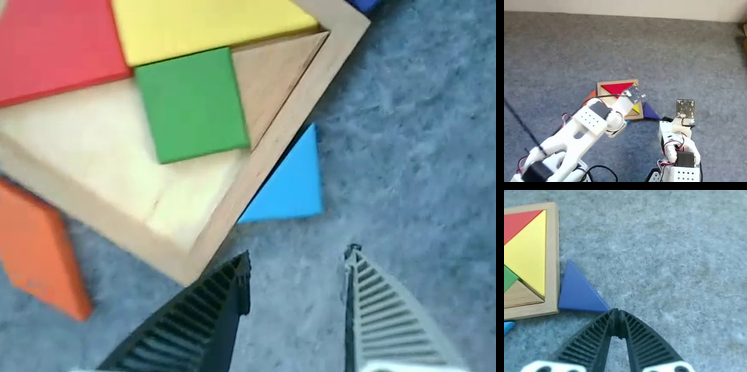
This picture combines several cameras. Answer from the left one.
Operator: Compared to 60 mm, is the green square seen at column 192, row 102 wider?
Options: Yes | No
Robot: No
